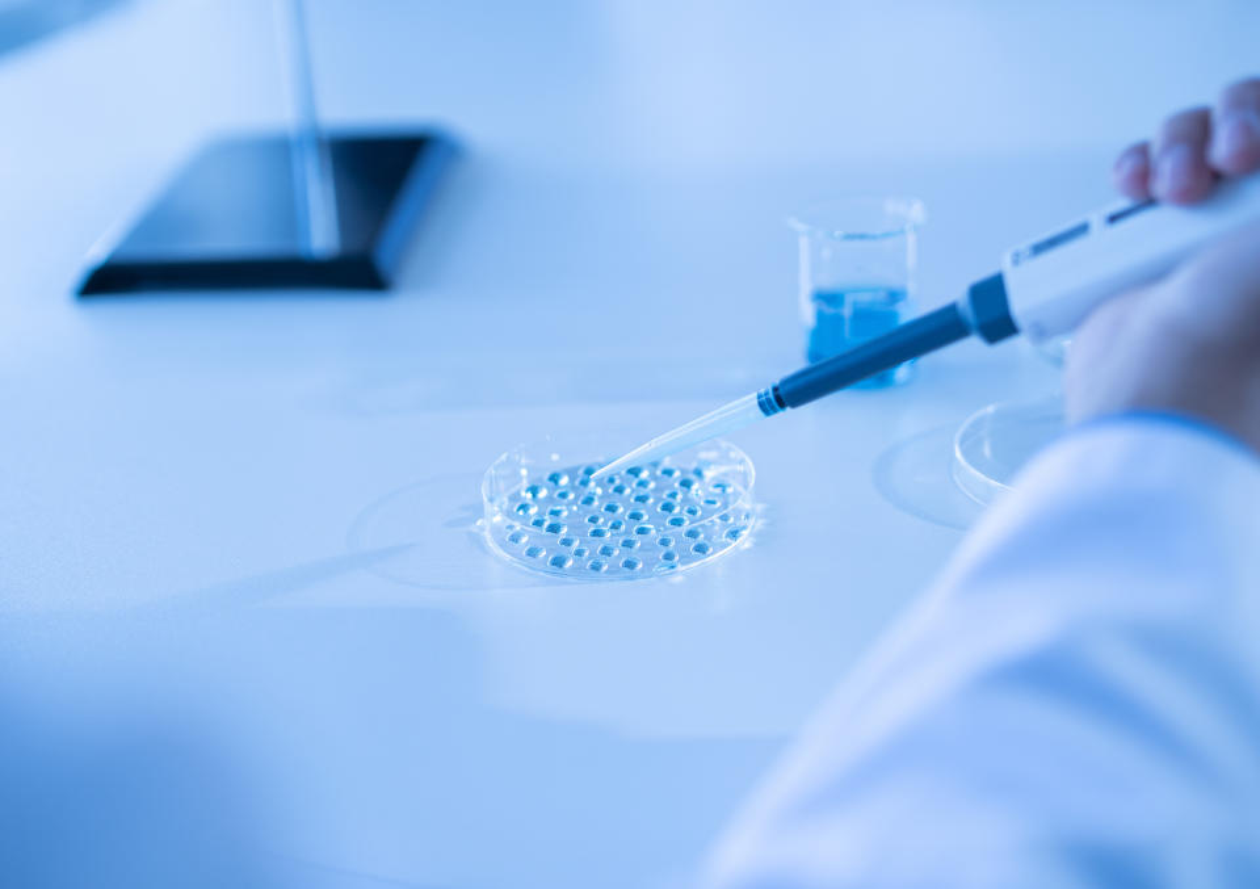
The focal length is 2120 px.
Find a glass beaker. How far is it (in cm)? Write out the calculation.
Position in the image: (857, 273)
Endpoints: (857, 386), (865, 197)
Apparent span = sqrt((865 - 857)**2 + (386 - 197)**2) = 189 px
Actual span ~ 7.1 cm
Depth = focal length * actual span / apparent span = 2120 * 7.1 / 189 = 79.6 cm
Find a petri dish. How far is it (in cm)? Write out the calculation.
Position in the image: (616, 508)
Endpoints: (484, 511), (755, 508)
Apparent span = sqrt((755 - 484)**2 + (511 - 508)**2) = 271 px
Actual span ~ 9.1 cm
Depth = focal length * actual span / apparent span = 2120 * 9.1 / 271 = 71.2 cm
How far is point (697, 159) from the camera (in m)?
1.00
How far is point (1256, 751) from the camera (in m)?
0.49
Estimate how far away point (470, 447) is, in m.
0.76
